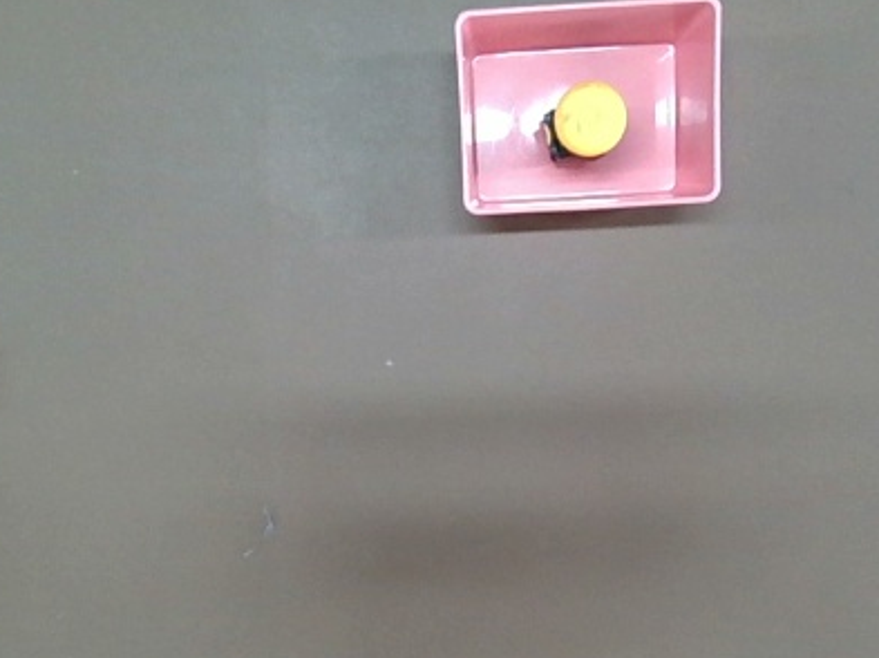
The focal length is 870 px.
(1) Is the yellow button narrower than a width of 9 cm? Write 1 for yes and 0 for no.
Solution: 1
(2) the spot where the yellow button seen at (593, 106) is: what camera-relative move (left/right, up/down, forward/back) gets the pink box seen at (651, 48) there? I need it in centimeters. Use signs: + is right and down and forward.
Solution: (-4.8, 6.0, -6.6)
